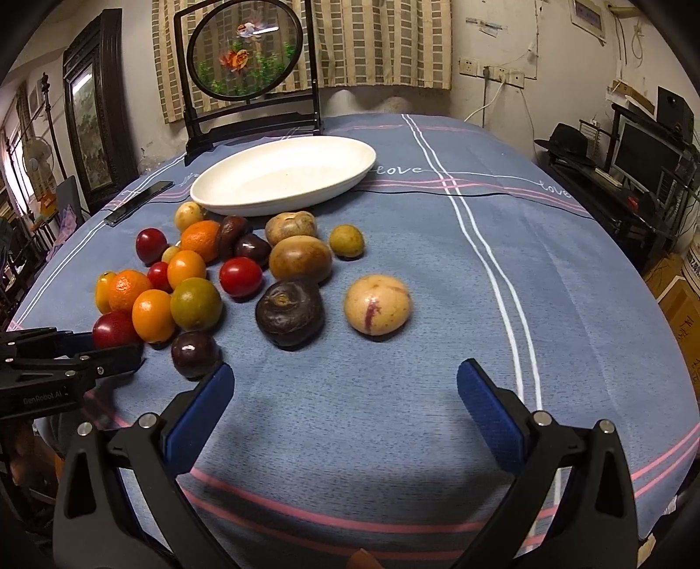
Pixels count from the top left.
Determine whether point (330, 324) is positioned at a distance of less than 9cm from the camera.
nope
How far into the scene is the dark wrinkled fruit at (289, 313), counting from the camera (cm)? Tell me briefly.
About 15.3cm from the camera.
depth from camera for the pale streaked fruit at (377, 303)
In cm, please. Tell me briefly.
Roughly 14.8cm.
I need the actual distance from point (255, 419) to the dark wrinkled fruit at (289, 313), not the on-screen one. In cm, please. Tell me briefly.
They're about 6.4cm apart.
Which is further off, point (540, 130) or point (515, 322)? Tell me briefly.
That would be point (540, 130).
Depth estimate for point (435, 84), please. In cm, please. Tell me briefly.
Looks like 82.9cm.
Point (125, 261) vs point (466, 334): is the first one farther from the camera?
yep
Tell me the distance from the viewpoint to point (255, 419). In cm, please. Tell me briefly.
Depth: 12.2cm.
